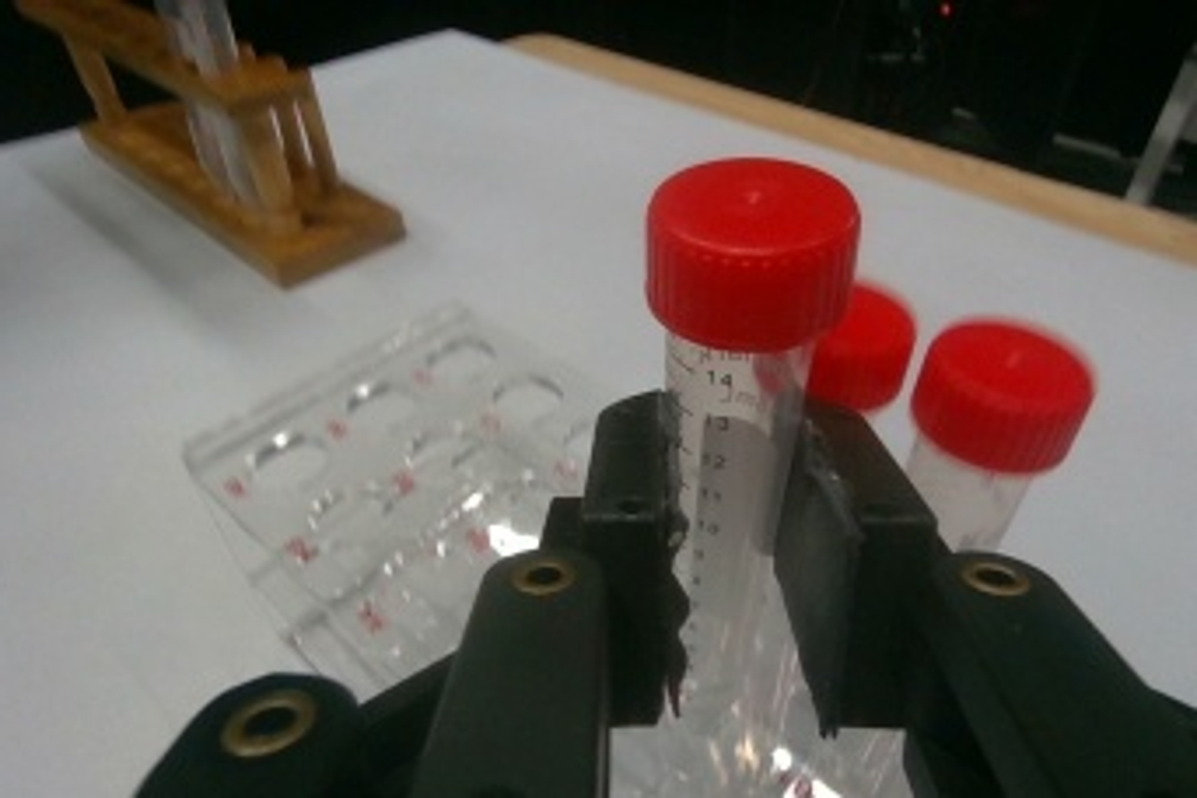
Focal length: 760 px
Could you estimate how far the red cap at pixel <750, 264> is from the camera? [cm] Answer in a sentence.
The red cap at pixel <750, 264> sits 5.8 centimetres from the camera.
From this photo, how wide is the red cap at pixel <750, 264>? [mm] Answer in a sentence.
The red cap at pixel <750, 264> measures 17 millimetres across.
